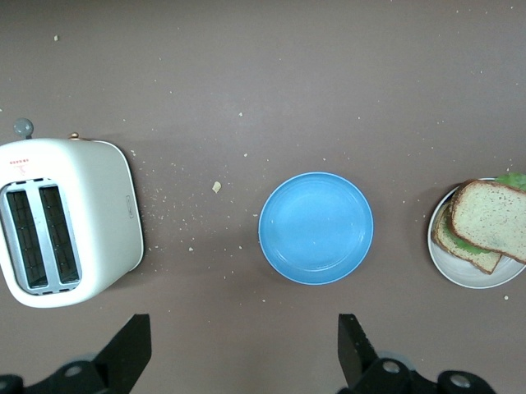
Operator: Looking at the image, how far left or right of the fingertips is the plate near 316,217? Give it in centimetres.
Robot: right: 10.0 cm
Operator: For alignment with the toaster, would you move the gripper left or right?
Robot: left
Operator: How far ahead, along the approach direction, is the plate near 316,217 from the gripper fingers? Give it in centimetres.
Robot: approx. 39.9 cm
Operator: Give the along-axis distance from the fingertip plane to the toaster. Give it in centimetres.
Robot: approx. 23.7 cm
